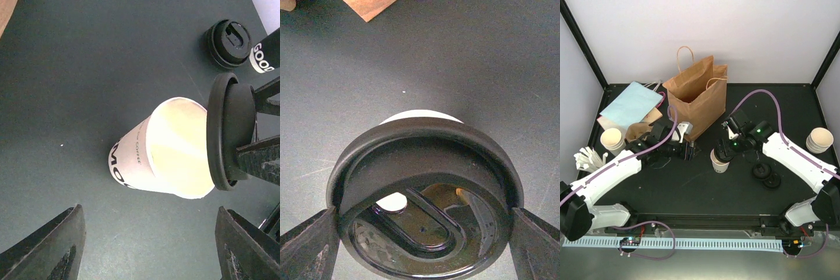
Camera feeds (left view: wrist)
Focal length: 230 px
Tell me how far into the scene the spot at pixel (181, 197) sits, measured from the camera. I need it in centimeters.
Answer:
Approximately 31.7 cm.
Assess if the spot at pixel (213, 240) is at a larger distance from the camera than the spot at pixel (88, 93). Return a boolean.
Answer:
True
What's the camera's distance to the spot at pixel (196, 232) (centimeters)?
Answer:
Maybe 31.9 cm.
Which is closest to the camera between the spot at pixel (181, 84) and the spot at pixel (101, 29)?
Answer:
That would be the spot at pixel (101, 29).
What is the distance between the spot at pixel (196, 232) and the spot at pixel (181, 84), measured point to point (centimeters)?
Answer:
Looks like 22.5 cm.
Give me the depth of the spot at pixel (253, 212). I need it in centimeters.
Answer:
Its depth is about 39.0 cm.
